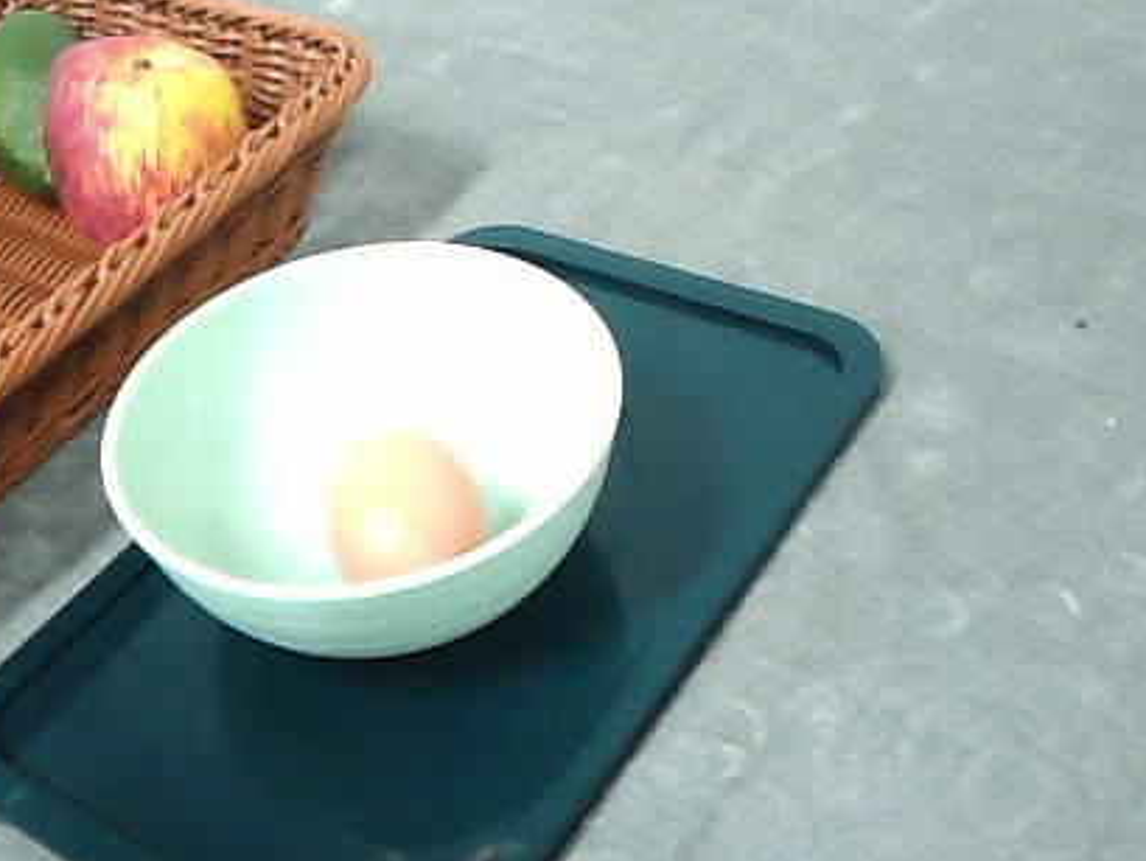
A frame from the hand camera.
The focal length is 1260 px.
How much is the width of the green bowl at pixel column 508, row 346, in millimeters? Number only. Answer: 128
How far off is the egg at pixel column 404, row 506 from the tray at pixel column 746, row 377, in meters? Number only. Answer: 0.127
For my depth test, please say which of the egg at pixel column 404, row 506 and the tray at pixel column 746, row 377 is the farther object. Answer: tray
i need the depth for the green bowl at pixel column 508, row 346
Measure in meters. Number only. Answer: 0.357
